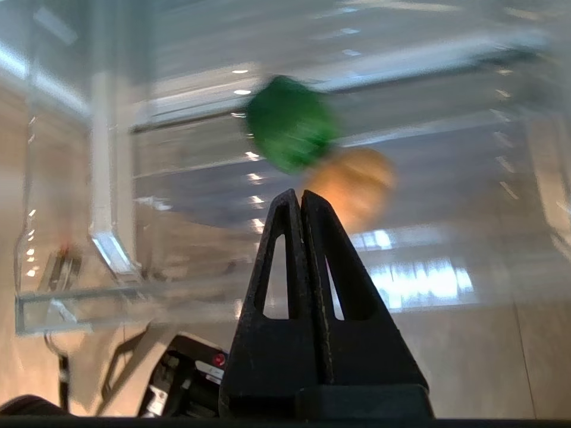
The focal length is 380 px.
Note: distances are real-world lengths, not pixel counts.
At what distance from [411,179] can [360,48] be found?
156 millimetres

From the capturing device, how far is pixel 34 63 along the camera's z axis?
365mm

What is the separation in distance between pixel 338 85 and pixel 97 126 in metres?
0.279

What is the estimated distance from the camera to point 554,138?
0.393 metres

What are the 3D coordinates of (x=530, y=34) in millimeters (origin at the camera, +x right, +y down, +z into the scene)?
(248, -182, 401)

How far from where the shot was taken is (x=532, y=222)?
16.08 inches

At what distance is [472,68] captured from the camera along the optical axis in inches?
17.62

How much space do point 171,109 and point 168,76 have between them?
0.042m

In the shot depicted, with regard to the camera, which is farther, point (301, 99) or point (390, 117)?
point (390, 117)

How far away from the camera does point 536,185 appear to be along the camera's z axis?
41.3 cm

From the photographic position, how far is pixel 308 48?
0.430 metres

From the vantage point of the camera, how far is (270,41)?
0.433m

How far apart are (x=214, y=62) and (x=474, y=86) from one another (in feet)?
0.979

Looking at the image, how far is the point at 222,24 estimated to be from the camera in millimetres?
438

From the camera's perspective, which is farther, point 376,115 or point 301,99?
point 376,115

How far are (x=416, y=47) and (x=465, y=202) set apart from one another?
0.178 m

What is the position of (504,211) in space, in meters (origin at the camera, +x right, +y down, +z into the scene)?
(0.231, -0.002, 0.418)

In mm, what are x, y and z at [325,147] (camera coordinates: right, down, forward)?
(35, -59, 346)

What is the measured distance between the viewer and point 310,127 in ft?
1.096

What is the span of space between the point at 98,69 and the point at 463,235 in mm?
433
